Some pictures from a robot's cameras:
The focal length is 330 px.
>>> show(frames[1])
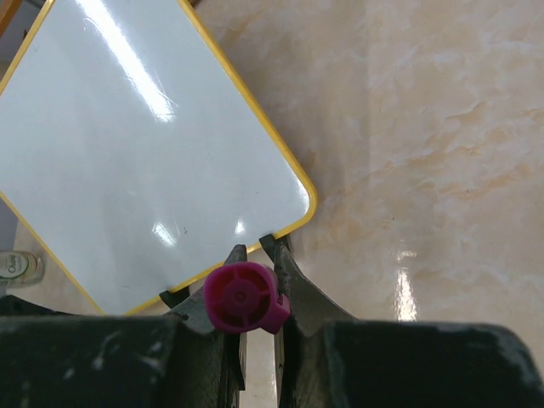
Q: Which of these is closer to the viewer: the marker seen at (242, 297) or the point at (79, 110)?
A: The marker seen at (242, 297)
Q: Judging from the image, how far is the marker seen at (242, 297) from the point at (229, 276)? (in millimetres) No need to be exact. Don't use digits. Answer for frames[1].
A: Six millimetres
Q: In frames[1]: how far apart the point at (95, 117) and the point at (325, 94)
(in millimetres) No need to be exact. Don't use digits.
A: Two hundred twenty-two millimetres
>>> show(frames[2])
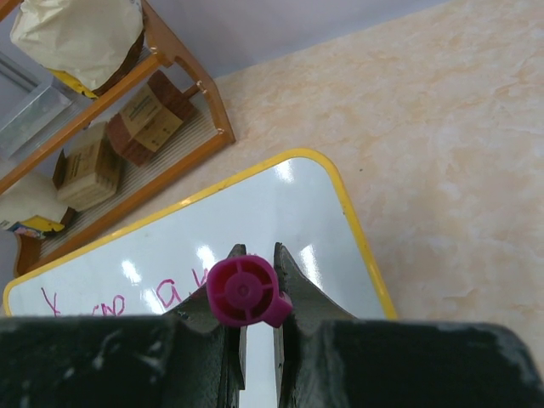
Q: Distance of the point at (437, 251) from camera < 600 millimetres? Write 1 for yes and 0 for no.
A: 1
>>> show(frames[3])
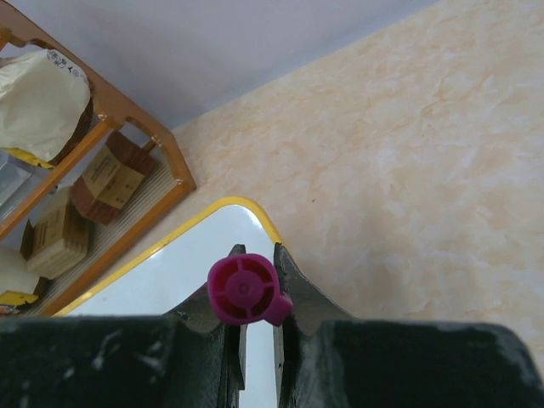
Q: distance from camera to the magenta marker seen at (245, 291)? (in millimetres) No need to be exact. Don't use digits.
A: Seventy-eight millimetres
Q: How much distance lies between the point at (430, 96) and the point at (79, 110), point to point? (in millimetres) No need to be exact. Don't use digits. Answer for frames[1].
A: Three hundred fifteen millimetres
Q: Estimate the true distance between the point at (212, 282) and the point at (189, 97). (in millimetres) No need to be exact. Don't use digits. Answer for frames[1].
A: Two hundred fifty-two millimetres
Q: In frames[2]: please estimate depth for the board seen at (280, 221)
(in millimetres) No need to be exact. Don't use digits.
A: Two hundred ten millimetres
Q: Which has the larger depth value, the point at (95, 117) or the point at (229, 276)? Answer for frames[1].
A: The point at (95, 117)
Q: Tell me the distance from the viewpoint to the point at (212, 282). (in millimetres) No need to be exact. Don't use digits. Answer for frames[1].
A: Seventy-two millimetres
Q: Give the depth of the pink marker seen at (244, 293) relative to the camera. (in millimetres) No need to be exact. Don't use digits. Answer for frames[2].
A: Seventy-five millimetres
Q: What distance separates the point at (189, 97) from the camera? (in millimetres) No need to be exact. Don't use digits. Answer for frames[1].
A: Two hundred ninety millimetres
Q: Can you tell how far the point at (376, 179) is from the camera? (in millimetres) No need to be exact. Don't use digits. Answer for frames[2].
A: Three hundred seventy-five millimetres
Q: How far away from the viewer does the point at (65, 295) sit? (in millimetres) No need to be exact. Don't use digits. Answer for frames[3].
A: Five hundred seventy-two millimetres
